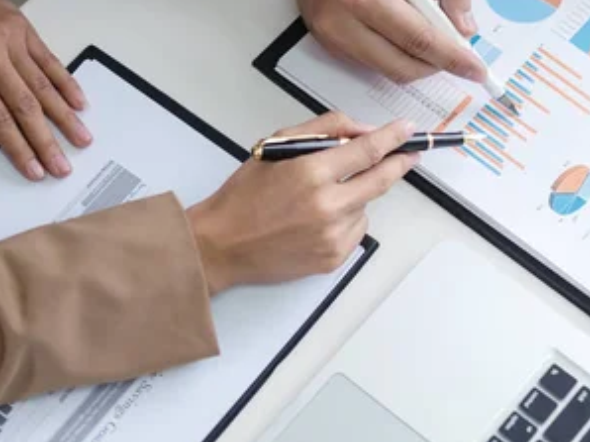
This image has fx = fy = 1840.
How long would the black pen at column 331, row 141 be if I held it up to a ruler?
5 in

